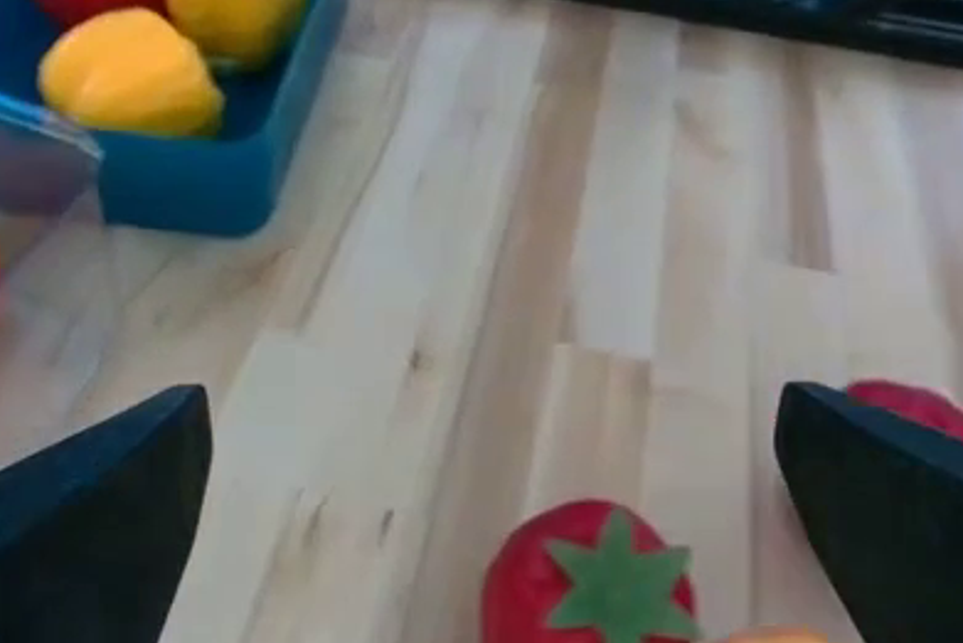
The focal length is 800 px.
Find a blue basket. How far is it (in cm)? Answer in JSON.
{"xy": [181, 183], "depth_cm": 36.4}
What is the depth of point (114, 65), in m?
0.369
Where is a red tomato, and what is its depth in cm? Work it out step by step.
Location: (587, 602)
Edges: (481, 610), (693, 610)
Span in pixels = 693 - 481 = 212 px
Physical span ≈ 6.2 cm
Distance from the camera = focal length * physical span / span in pixels = 800 * 6.2 / 212 = 23.4 cm
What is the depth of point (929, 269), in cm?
40.4
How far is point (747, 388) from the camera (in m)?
0.352
